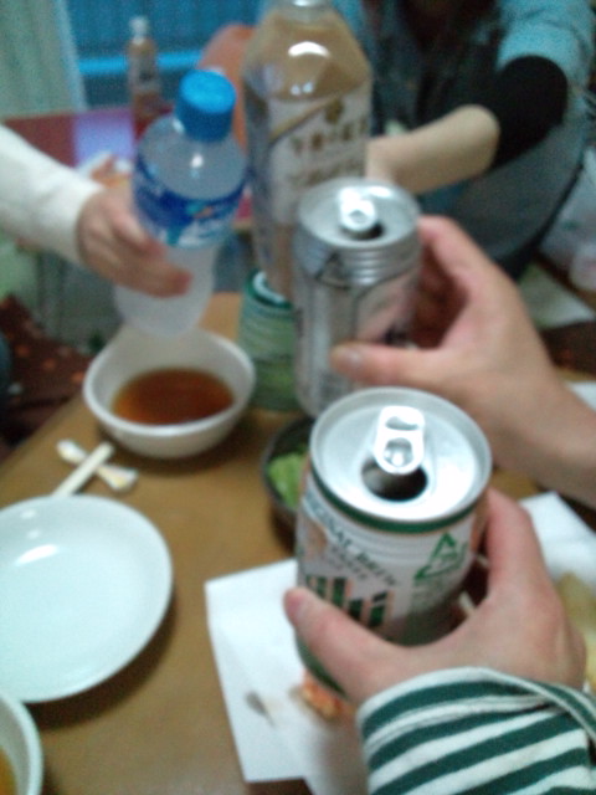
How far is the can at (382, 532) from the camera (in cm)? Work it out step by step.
Endpoints: (394, 387), (394, 642)
Physical size ≈ 9.5 cm
Size in pixels = 642 − 387 = 255 px
Focal length ≈ 640 px
Distance from the camera = focal length × physical size / size in pixels = 640 × 9.5 / 255 = 23.8 cm
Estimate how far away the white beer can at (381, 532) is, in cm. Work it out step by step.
Endpoints: (401, 387), (402, 645)
Physical size ≈ 9.6 cm
Size in pixels = √((402 − 401)² + (645 − 387)²) = 258 px
Distance from the camera = focal length × physical size / size in pixels = 640 × 9.6 / 258 = 23.8 cm
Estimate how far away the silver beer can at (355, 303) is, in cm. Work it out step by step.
Endpoints: (319, 184), (319, 415)
Physical size ≈ 12.8 cm
Size in pixels = 415 − 184 = 231 px
Distance from the camera = focal length × physical size / size in pixels = 640 × 12.8 / 231 = 35.5 cm
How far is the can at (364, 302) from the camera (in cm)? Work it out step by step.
Endpoints: (316, 185), (315, 417)
Physical size ≈ 13.0 cm
Size in pixels = √((316 − 315)² + (417 − 185)²) = 232 px
Distance from the camera = focal length × physical size / size in pixels = 640 × 13.0 / 232 = 35.9 cm
